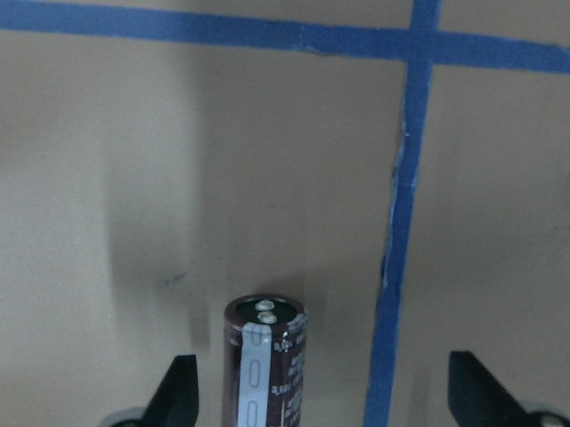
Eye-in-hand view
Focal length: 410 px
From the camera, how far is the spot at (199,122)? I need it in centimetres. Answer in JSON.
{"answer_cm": 14.7}
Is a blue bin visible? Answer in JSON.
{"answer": false}
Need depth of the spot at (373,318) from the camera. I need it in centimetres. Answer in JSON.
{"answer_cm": 16.8}
